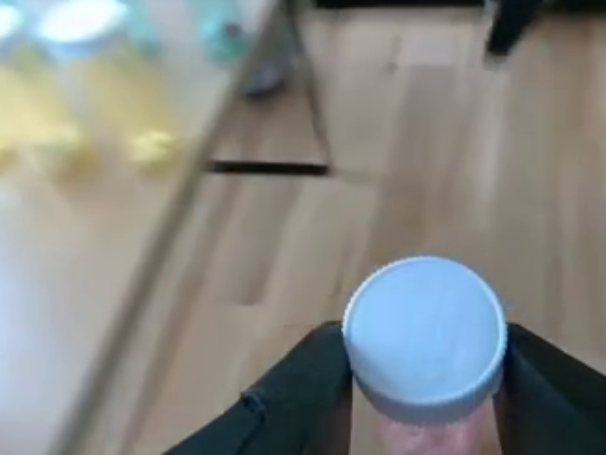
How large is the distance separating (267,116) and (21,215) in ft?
0.900

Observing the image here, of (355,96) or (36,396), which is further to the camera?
(355,96)

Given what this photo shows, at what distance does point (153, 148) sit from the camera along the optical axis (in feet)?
0.819

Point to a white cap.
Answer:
[426, 355]

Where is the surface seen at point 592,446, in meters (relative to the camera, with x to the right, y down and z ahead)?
(0.033, 0.025, 0.064)

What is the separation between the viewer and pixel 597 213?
0.364 metres

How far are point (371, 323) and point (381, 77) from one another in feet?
1.413

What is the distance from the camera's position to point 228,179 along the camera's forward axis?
1.500 feet

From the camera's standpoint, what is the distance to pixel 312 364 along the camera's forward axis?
85mm

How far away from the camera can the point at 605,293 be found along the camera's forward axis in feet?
1.075

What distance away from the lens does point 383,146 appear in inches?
17.56

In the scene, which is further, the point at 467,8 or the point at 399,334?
the point at 467,8

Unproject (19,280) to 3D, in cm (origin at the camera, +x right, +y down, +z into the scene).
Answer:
(-9.9, 1.9, 22.5)

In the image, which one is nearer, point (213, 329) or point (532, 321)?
point (532, 321)

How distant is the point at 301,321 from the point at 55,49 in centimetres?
20.6

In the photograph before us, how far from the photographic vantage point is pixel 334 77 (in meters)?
0.513

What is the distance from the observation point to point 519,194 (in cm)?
38.8

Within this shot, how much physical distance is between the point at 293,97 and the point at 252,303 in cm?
19.8
